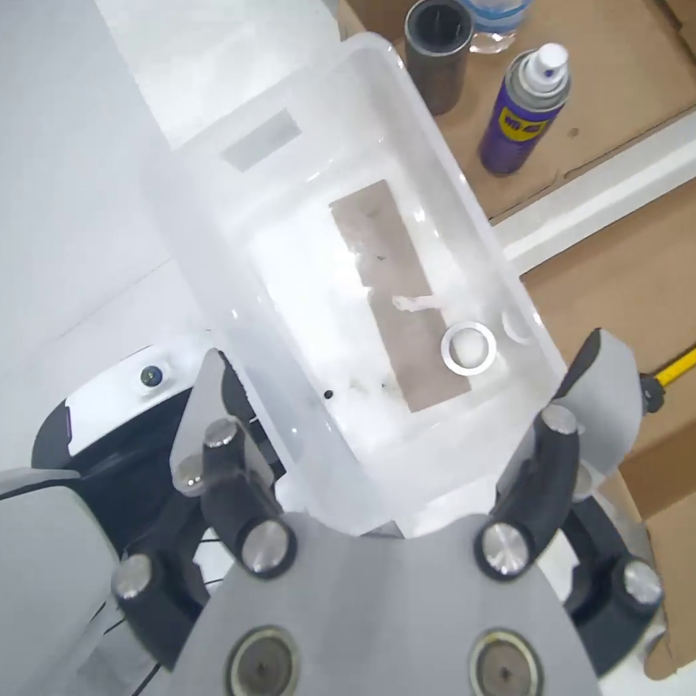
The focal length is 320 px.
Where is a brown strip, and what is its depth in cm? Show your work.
Position in the image: (370, 223)
Opposite edges: (357, 191), (440, 401)
Apparent size = sqrt((440 - 357)**2 + (401 - 191)**2) = 226 px
Real size ~ 21.4 cm
Distance = focal length * real size / apparent size = 320 * 21.4 / 226 = 30.3 cm
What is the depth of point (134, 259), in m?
1.039
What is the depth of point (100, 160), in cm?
103.5
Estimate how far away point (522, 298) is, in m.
0.201
